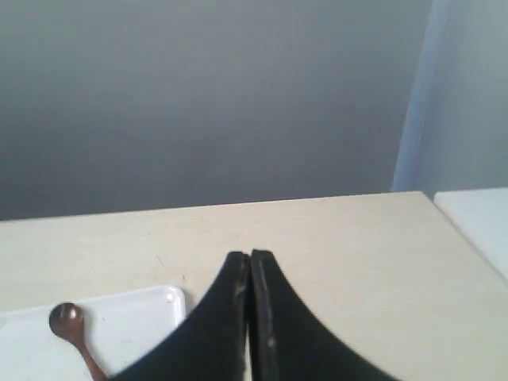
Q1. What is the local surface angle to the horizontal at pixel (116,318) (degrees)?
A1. approximately 0°

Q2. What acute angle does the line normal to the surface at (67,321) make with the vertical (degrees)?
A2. approximately 11°

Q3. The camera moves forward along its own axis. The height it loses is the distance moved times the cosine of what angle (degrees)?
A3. approximately 58°

